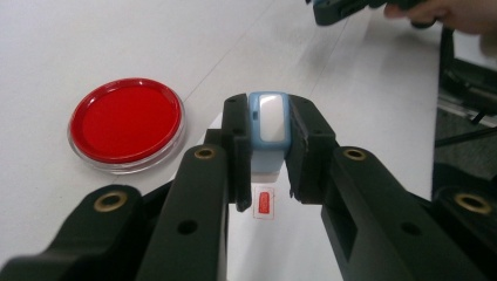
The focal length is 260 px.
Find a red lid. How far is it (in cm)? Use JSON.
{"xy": [127, 116], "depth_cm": 18.5}
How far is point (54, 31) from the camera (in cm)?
24.9
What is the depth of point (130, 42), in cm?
24.9
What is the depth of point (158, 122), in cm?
18.3
